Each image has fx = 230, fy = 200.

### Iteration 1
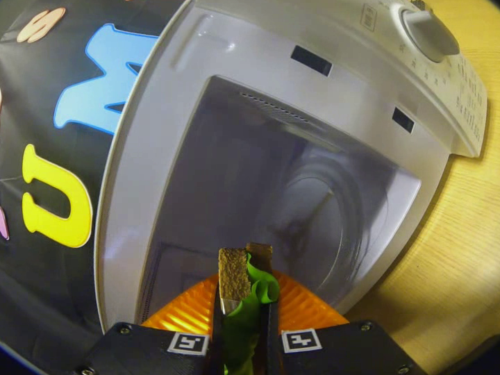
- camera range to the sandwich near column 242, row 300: 10 centimeters
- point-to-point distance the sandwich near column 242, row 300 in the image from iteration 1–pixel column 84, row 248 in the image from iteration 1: 70 centimeters
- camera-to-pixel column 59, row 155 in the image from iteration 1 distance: 47 centimeters

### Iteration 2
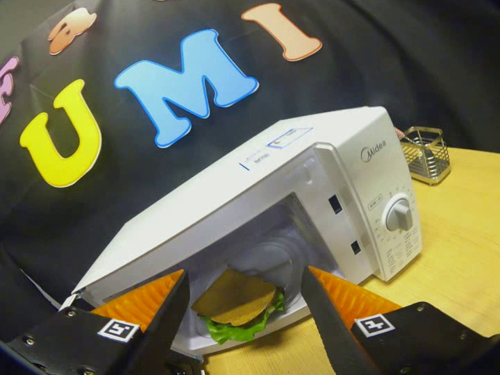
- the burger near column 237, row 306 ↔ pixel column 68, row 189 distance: 65 centimeters
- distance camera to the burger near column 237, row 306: 26 centimeters
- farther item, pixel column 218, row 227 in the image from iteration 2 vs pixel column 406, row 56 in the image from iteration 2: pixel column 406, row 56 in the image from iteration 2
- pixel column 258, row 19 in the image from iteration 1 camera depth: 8 centimeters
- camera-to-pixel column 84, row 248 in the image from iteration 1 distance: 55 centimeters
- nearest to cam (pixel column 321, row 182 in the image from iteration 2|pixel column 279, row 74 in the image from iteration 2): pixel column 321, row 182 in the image from iteration 2
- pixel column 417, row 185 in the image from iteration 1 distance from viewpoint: 14 centimeters
